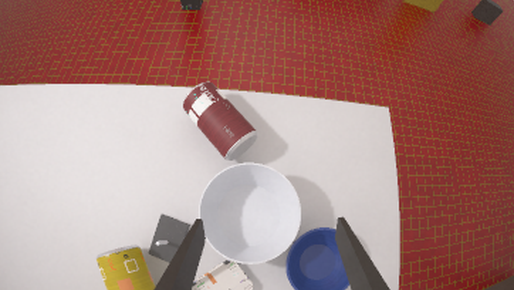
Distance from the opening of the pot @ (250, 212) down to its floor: 57 millimetres
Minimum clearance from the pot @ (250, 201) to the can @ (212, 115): 21 millimetres
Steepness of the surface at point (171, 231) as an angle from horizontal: 0 degrees
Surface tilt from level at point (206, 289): 0 degrees
